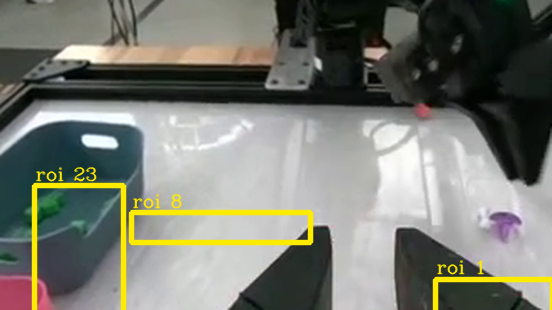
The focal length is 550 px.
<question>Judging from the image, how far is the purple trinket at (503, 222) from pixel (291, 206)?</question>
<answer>17.3 centimetres</answer>
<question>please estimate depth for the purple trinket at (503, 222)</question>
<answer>42.6 centimetres</answer>
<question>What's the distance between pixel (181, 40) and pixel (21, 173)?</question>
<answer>273.7 centimetres</answer>
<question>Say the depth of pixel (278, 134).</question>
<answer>56.5 centimetres</answer>
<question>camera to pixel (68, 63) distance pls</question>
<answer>71.7 centimetres</answer>
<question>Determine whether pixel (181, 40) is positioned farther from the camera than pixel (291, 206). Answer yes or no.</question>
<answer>Yes</answer>
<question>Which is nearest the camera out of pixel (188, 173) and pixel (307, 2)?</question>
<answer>Pixel (188, 173)</answer>
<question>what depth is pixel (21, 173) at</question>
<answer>46.4 centimetres</answer>
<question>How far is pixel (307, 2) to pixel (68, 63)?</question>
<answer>32.1 centimetres</answer>
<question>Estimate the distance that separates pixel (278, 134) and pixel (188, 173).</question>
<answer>10.4 centimetres</answer>
